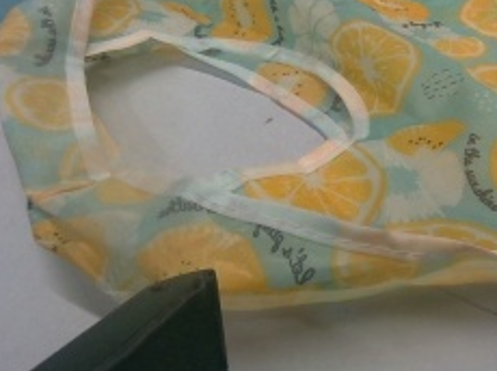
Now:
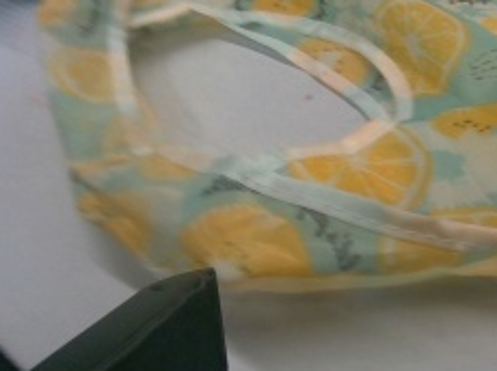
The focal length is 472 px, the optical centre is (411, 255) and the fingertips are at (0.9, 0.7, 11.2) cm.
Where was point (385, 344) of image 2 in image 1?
[347, 356]
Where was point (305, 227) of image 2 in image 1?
[261, 244]
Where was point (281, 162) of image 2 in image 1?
[238, 182]
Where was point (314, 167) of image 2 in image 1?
[270, 186]
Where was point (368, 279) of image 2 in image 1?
[329, 293]
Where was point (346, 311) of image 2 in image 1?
[309, 327]
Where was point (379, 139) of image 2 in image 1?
[335, 157]
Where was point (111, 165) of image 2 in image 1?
[67, 190]
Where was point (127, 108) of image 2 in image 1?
[85, 135]
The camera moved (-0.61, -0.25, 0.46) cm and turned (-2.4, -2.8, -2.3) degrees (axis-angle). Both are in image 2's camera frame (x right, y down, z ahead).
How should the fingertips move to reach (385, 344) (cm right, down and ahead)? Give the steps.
Same point in image 1: (347, 356)
Lens distortion: small
Without the rotation = (347, 356) rotated by (2.4, 2.8, 2.3) degrees = (367, 333)
Disparity in x = 367 - 385 = -18 px
Pixels from centre = 367 - 411 = -44 px
Depth = (focal length * move right - pixels from centre * move ahead) / disparity = (472 * (-0.61) - (-44) * 0.46) / (-18) = (-287.92 - (-20.24)) / (-18) = -267.68 / (-18) = 14.9 cm
Right of the camera = (x - centre x) * depth / focal length = (385 - 411) * 14.9 / 472 = -0.8 cm
Down from the camera = (y - centre y) * depth / focal length = (344 - 255) * 14.9 / 472 = 2.8 cm
From the fingertips = (right, down, depth) - fingertips = (-0.8, 2.8, 14.9) - (0.9, 0.7, 11.2) = (-1.7, 2.1, 3.7) cm
Would the fingertips close on that exact spot? no
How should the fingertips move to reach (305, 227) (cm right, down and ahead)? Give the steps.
Same point in image 1: (261, 244)
Lens distortion: small
Without the rotation = (261, 244) rotated by (2.4, 2.8, 2.3) degrees = (287, 219)
Disparity in x = 287 - 305 = -18 px
Pixels from centre = 287 - 411 = -124 px
Depth = (focal length * move right - pixels from centre * move ahead) / disparity = (472 * (-0.61) - (-124) * 0.46) / (-18) = (-287.92 - (-57.04)) / (-18) = -230.88 / (-18) = 12.8 cm
Right of the camera = (x - centre x) * depth / focal length = (305 - 411) * 12.8 / 472 = -2.9 cm
Down from the camera = (y - centre y) * depth / focal length = (227 - 255) * 12.8 / 472 = -0.8 cm
From the fingertips = (right, down, depth) - fingertips = (-2.9, -0.8, 12.8) - (0.9, 0.7, 11.2) = (-3.8, -1.5, 1.6) cm
Would the fingertips close on that exact spot? no
